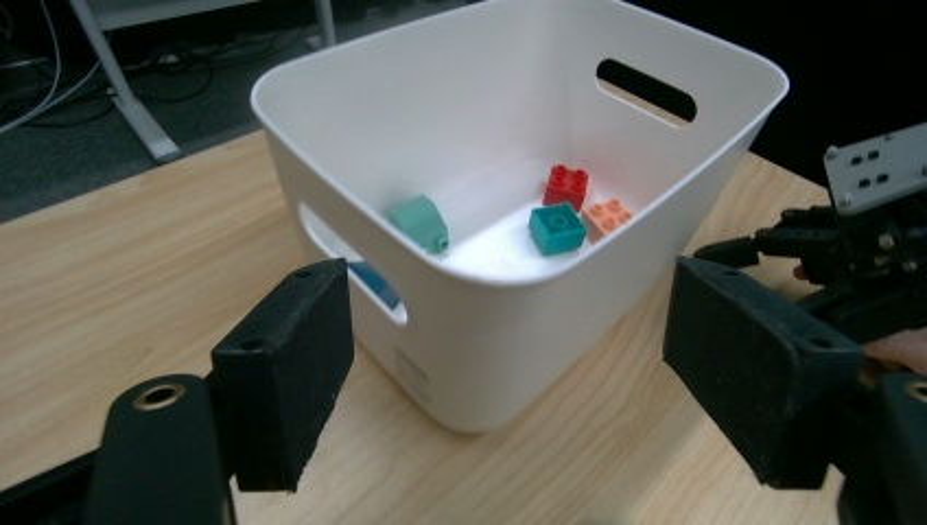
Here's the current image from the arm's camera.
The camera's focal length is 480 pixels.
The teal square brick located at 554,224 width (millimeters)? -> around 37 millimeters
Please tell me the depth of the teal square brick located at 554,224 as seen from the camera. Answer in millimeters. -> around 353 millimeters
